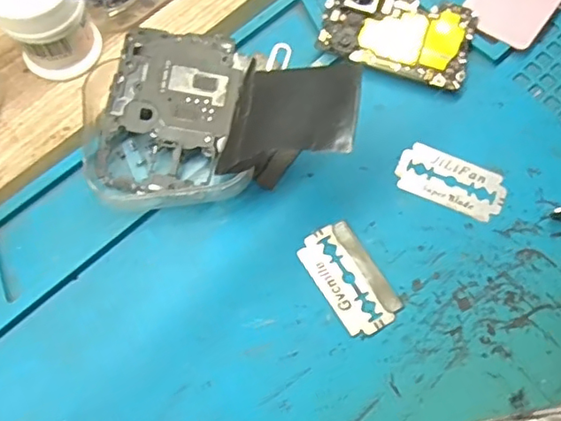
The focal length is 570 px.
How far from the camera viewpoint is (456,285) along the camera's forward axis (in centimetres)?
20.9

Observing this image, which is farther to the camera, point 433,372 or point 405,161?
point 405,161

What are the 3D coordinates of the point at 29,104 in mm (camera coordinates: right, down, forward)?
(-109, -46, 246)

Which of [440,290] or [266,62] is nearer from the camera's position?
[440,290]

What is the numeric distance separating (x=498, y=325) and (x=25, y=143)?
0.201 metres

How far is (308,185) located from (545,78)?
0.376ft

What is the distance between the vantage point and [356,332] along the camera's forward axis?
7.92 inches

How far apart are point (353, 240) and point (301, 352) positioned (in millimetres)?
46

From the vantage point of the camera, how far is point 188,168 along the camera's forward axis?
0.735 feet

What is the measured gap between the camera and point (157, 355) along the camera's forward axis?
0.650 ft

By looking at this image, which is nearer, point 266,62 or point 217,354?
point 217,354

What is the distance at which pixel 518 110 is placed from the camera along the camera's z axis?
237 mm

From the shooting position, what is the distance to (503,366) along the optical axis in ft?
0.649

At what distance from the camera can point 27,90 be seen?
0.248 meters

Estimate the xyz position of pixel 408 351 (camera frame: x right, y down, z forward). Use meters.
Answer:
(0.045, 0.050, 0.199)

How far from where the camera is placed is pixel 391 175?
0.225 meters

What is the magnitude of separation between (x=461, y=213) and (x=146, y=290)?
4.84 inches

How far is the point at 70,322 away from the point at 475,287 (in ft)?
0.484

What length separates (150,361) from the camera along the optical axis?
19.7 cm

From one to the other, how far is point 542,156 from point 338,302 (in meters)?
0.104

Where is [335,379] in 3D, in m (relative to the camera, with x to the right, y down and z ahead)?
(0.019, 0.059, 0.196)
